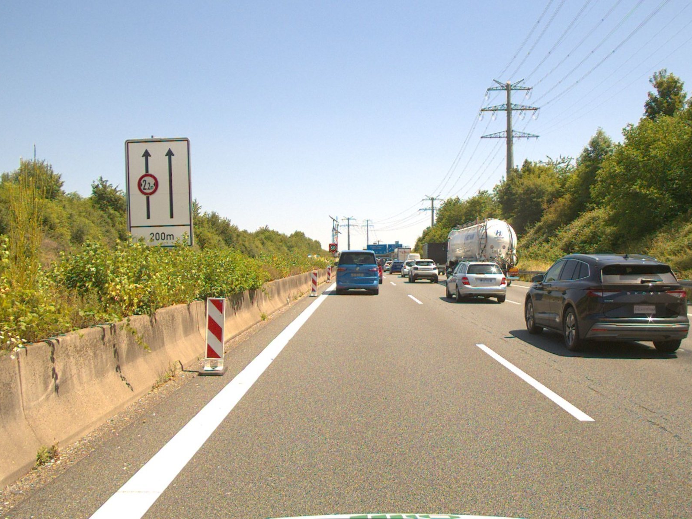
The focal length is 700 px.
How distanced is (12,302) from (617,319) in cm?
850

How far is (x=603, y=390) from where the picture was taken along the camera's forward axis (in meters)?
8.26

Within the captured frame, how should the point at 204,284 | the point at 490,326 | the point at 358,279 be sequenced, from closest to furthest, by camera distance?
the point at 204,284 → the point at 490,326 → the point at 358,279

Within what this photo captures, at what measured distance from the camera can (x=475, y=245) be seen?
41189 millimetres

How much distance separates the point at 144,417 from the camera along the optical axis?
690 centimetres

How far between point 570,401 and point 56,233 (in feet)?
202

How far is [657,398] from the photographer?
7732mm

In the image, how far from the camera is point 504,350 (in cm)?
1178

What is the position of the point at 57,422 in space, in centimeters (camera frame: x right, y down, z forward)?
(-228, 123, 560)

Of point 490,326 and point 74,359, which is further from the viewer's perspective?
point 490,326

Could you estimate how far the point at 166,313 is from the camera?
9349 millimetres

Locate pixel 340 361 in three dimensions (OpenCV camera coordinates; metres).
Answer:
(-0.08, 1.46, 10.50)

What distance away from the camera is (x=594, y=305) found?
36.3 feet

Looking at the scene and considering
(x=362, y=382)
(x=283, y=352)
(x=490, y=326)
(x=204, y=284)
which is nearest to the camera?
(x=362, y=382)

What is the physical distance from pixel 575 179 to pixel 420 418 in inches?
2839

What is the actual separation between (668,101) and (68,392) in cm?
6124

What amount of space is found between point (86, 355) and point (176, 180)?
7.38 meters

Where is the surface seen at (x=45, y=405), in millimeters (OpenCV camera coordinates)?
(-2388, 1105, 5636)

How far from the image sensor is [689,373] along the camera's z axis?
30.7 feet

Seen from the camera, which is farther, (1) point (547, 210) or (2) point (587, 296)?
(1) point (547, 210)

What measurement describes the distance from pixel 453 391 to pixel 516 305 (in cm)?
1584

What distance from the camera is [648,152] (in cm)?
4139

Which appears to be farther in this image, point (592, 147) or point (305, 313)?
point (592, 147)
